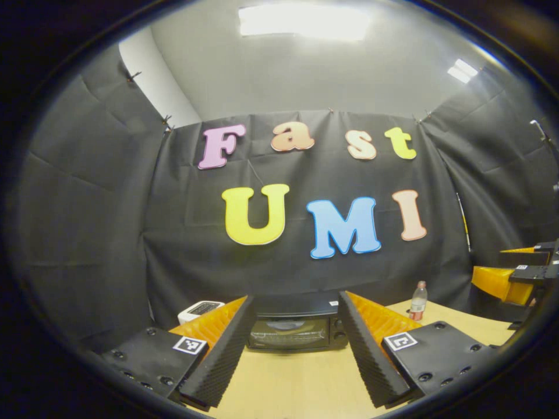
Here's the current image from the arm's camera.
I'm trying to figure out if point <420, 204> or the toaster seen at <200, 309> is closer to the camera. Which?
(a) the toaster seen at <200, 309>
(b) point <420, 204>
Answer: (a) the toaster seen at <200, 309>
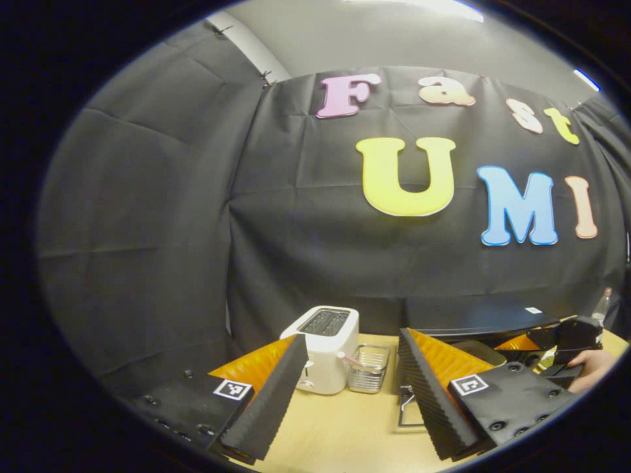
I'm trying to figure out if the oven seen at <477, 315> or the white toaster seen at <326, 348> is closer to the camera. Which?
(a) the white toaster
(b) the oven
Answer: (a) the white toaster
